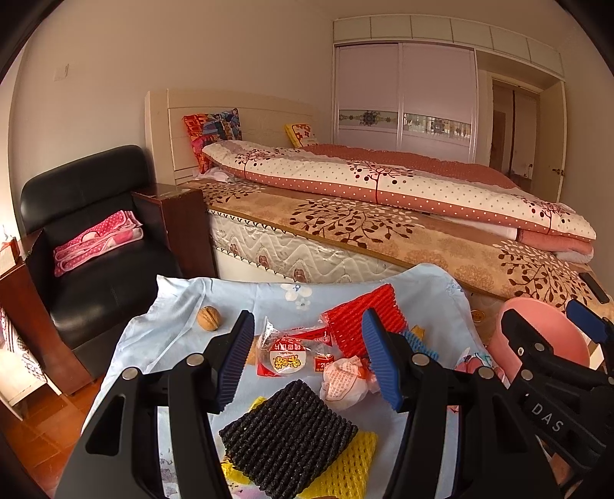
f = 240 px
Looking through the camera, the walnut at (209,318) is about 28.8 cm away.
Looking through the camera, the light blue cloth at (184,307) is about 31.2 cm away.
Looking through the camera, the bed at (384,230) is about 59.3 cm away.
Looking through the camera, the crumpled white wrapper at (342,384) is about 19.3 cm away.
Looking through the camera, point (250,273) is about 87.1 cm away.
Looking through the camera, point (327,171) is about 83.0 cm away.
The direct distance between the walnut at (209,318) and point (471,336) works out to 37.2 cm.
